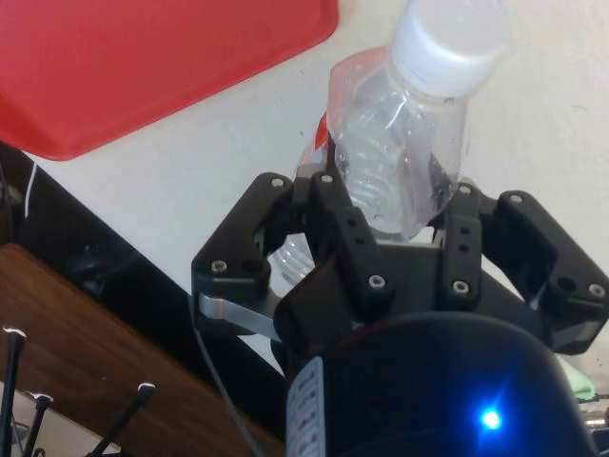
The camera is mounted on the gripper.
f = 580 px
Hey, which is nearer the camera, the spot at pixel x=49, y=413 or the spot at pixel x=303, y=89?
1) the spot at pixel x=49, y=413
2) the spot at pixel x=303, y=89
2)

I want to know how far the spot at pixel x=194, y=140 is from the camera.
1) 596 millimeters
2) 867 millimeters
3) 409 millimeters
1)

How far is the spot at pixel x=204, y=129 from where the picture was taken?
1) 584 millimeters
2) 350 millimeters
3) 210 millimeters
4) 126 millimeters
1)

The spot at pixel x=66, y=219 and the spot at pixel x=580, y=105: which one is nearer to the camera?
1) the spot at pixel x=580, y=105
2) the spot at pixel x=66, y=219
1)

